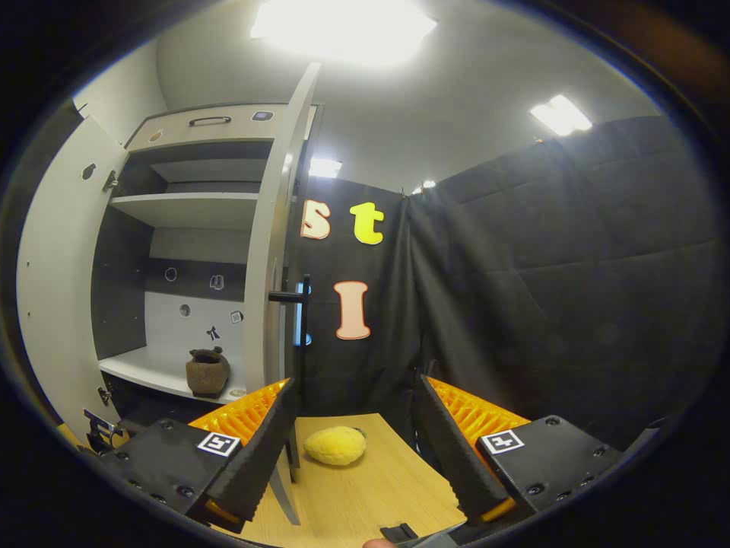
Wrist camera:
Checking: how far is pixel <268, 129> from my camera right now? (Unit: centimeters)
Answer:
About 42.7 centimeters.
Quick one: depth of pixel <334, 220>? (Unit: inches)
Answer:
About 50.2 inches from the camera.
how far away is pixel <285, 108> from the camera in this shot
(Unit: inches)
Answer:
Pixel <285, 108> sits about 17.6 inches away.
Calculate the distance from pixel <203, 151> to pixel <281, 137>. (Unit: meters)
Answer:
About 0.460 meters, straight-line.
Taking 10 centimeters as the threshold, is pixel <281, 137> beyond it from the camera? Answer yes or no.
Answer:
yes
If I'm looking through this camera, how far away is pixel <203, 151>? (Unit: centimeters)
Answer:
Roughly 43.2 centimeters.
